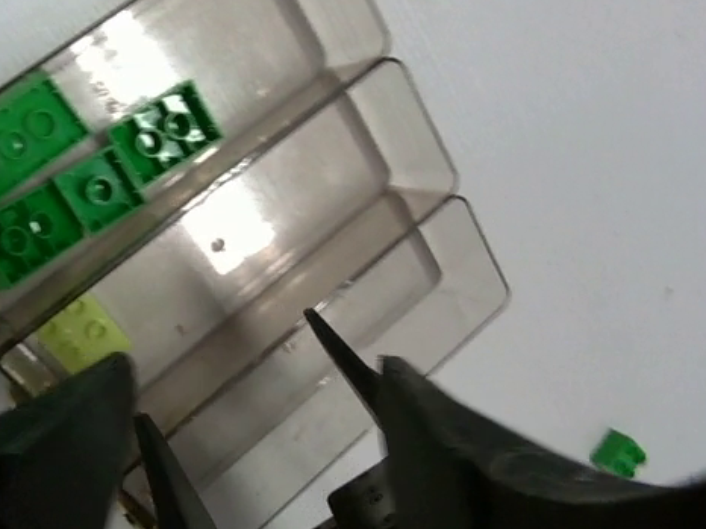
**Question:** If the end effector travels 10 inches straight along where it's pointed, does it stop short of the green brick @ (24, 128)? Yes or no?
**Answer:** no

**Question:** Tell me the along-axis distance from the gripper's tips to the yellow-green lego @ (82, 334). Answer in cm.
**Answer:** Estimated 8.9 centimetres.

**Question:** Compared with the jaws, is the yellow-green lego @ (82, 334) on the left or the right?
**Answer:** It's left for the yellow-green lego @ (82, 334).

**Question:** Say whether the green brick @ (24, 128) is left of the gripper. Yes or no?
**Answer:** yes

